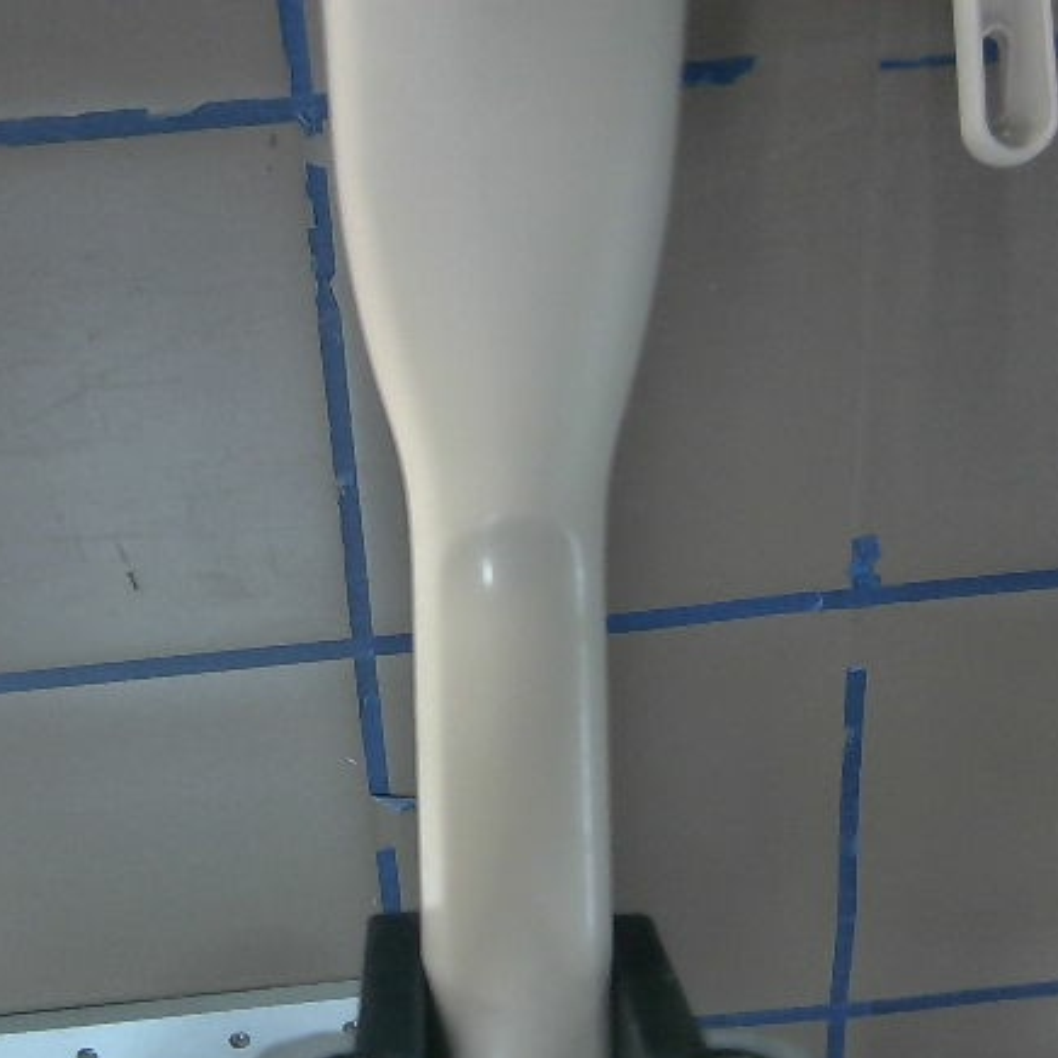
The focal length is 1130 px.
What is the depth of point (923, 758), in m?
0.575
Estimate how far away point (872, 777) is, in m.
0.578
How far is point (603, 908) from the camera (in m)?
0.138
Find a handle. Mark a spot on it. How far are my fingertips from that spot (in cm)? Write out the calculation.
Where the fingertips would meet: pixel (508, 990), depth ≈ 16.0 cm
Handle: pixel (1005, 127), depth ≈ 39.6 cm
Ahead = object depth - fingertip depth = 39.6 - 16.0 = 23.6 cm
Right of the fingertips ≈ 19.4 cm
Down from the fingertips ≈ -22.0 cm
Distance = √(ahead² + right² + down²) = √(23.6² + 19.4² + (-22.0)²) = 37.6 cm
